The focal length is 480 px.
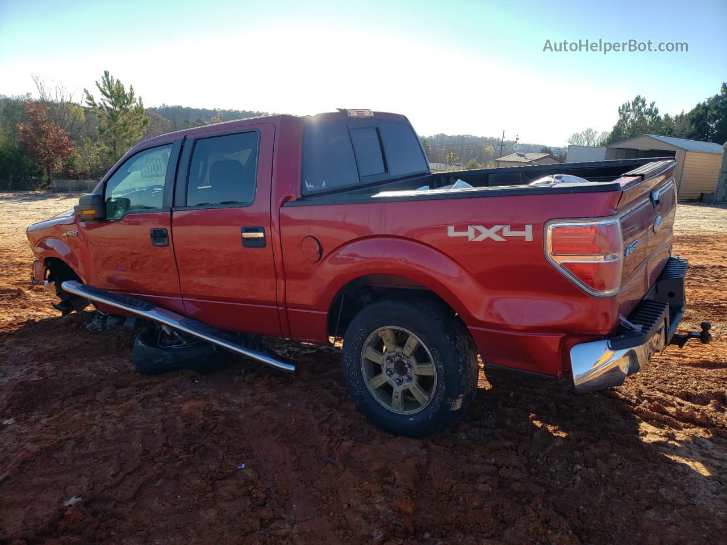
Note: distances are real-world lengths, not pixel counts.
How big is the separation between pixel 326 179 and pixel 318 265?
2.40 feet

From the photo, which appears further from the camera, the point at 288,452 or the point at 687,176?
the point at 687,176

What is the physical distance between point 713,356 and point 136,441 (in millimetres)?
4656

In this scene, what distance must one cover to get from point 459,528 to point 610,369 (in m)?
1.10

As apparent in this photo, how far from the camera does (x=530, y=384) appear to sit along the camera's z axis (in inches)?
149

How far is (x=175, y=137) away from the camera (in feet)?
13.2

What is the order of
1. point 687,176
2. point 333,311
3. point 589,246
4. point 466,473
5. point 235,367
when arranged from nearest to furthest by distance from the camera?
point 589,246
point 466,473
point 333,311
point 235,367
point 687,176

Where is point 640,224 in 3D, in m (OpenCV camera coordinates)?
(1.59, -0.27, 2.73)

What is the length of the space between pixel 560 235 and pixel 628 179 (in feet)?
1.96

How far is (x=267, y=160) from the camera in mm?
3408

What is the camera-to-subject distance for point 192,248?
380 centimetres

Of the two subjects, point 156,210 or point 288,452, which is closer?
point 288,452

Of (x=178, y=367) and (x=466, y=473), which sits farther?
(x=178, y=367)

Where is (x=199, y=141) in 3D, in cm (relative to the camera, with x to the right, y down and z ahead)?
(-133, -106, 386)

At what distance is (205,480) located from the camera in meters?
2.77

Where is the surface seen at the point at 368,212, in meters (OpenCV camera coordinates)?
(0.03, -0.37, 2.96)

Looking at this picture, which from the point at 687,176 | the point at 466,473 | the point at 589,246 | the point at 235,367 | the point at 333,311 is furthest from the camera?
the point at 687,176

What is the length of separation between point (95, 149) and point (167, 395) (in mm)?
33341

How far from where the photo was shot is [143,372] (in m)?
4.14

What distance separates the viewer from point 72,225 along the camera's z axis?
15.8 feet

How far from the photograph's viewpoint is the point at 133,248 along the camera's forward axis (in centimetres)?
423

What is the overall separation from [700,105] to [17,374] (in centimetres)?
5109

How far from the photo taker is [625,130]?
50875mm
